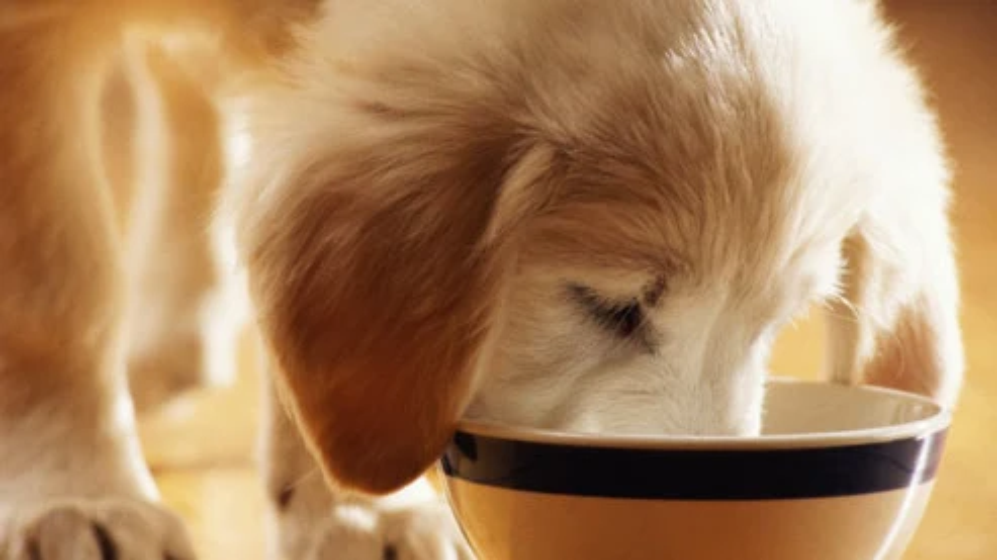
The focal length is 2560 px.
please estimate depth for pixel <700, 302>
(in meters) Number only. 0.887
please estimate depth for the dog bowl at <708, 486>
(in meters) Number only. 0.792
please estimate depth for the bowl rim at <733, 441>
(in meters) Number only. 0.787
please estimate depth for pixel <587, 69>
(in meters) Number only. 0.882
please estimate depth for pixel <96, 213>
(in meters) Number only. 1.045
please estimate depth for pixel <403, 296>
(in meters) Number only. 0.849
